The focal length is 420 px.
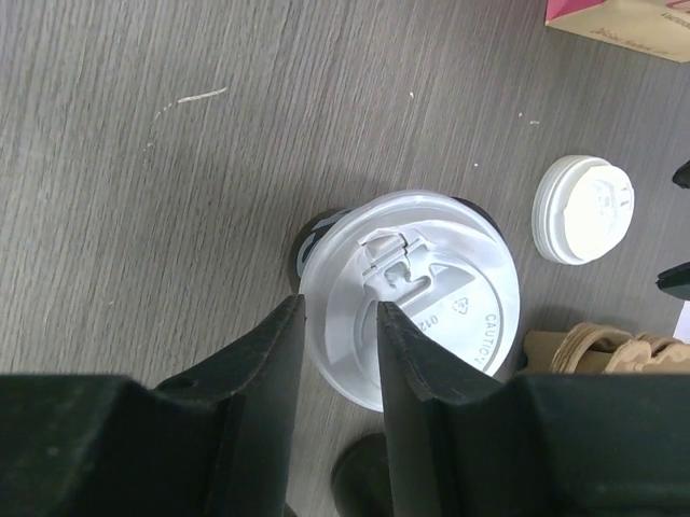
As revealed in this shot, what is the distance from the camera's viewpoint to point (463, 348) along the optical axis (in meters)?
0.162

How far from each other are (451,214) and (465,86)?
162mm

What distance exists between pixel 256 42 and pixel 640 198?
0.402 metres

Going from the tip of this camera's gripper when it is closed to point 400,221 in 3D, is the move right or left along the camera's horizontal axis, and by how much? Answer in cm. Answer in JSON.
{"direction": "right", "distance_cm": 2.2}

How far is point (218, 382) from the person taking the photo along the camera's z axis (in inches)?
2.91

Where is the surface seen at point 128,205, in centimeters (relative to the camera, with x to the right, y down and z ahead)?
(-10.0, -2.4, 19.3)

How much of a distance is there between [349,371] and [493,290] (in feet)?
0.204

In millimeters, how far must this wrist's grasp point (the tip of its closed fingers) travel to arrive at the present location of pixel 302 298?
15

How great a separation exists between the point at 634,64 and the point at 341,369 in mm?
394

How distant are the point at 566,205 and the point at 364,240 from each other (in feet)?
0.780

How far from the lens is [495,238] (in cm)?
16.1

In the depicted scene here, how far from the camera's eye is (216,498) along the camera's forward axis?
60 millimetres

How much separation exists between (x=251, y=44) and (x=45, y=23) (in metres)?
0.084

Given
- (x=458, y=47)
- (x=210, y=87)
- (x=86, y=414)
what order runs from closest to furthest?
(x=86, y=414), (x=210, y=87), (x=458, y=47)

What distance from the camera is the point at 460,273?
0.513 feet

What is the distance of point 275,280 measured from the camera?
9.38 inches

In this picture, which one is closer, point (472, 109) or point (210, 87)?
point (210, 87)

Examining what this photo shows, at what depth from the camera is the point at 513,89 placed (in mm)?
301

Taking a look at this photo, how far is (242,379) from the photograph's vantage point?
7.7 centimetres

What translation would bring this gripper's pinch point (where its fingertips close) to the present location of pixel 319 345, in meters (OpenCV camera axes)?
(-0.007, 0.014, 0.004)

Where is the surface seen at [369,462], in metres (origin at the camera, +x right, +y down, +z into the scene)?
(0.015, 0.133, 0.273)

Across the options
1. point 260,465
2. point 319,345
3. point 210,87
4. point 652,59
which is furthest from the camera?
point 652,59

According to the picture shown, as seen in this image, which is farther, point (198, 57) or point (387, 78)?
point (387, 78)

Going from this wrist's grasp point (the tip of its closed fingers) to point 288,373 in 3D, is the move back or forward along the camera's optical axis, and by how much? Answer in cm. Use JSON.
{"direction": "back", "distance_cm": 4.3}

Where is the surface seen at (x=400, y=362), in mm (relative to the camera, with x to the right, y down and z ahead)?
(11, 22, 88)

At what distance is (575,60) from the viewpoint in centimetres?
32.8
